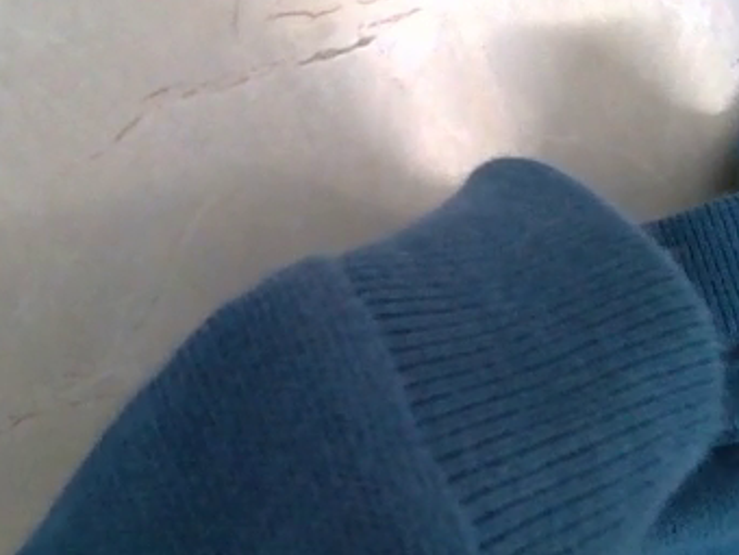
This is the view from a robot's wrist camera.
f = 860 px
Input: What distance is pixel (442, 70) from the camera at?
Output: 4.0in
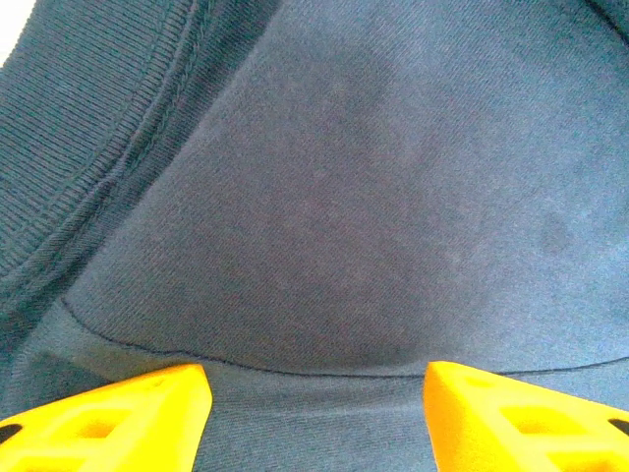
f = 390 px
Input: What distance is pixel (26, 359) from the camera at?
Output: 3.1in
